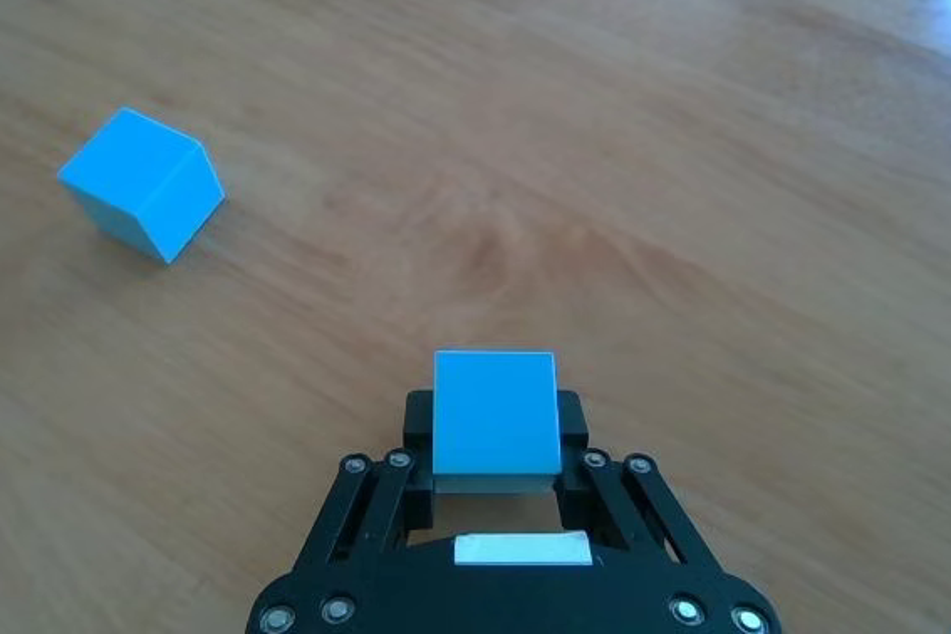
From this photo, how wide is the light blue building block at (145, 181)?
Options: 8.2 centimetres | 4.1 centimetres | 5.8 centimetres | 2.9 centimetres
4.1 centimetres
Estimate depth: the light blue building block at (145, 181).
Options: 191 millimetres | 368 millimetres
191 millimetres
